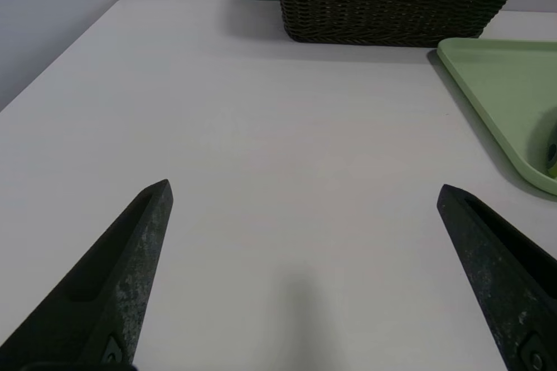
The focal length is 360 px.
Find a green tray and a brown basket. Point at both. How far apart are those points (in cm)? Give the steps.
Green tray: at (518, 77), depth: about 37.7 cm
Brown basket: at (392, 23), depth: about 40.8 cm
Difference in the image plane: about 14.4 cm
Depth difference = 40.8 - 37.7 = 3.1 cm
Straight-line distance = sqrt(difference in the image plane^2 + depth difference^2) = sqrt(14.4^2 + 3.1^2) = 14.7 cm
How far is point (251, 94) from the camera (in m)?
0.34
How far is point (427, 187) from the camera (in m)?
0.26
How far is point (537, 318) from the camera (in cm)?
7.6
